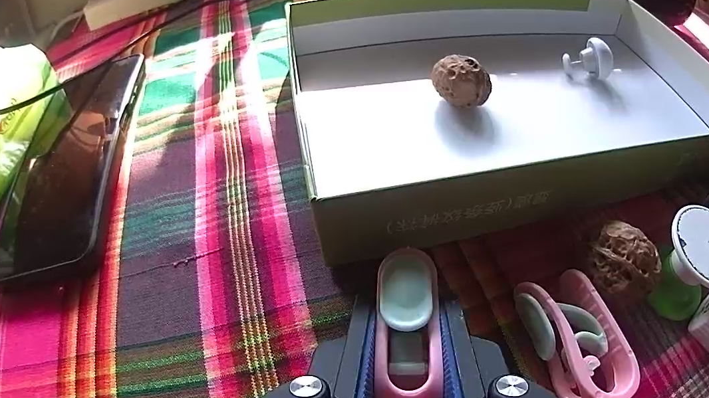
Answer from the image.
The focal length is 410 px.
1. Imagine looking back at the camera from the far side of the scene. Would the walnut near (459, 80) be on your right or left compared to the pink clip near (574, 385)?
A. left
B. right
B
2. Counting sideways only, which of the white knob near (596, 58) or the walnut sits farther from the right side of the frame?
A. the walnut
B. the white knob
A
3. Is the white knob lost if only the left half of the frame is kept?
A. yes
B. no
A
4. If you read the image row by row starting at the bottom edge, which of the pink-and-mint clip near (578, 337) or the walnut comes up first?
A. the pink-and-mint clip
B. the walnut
A
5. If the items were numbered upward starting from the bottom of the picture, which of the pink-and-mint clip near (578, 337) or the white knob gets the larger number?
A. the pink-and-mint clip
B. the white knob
B
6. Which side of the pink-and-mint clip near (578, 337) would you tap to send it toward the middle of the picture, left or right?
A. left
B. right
B
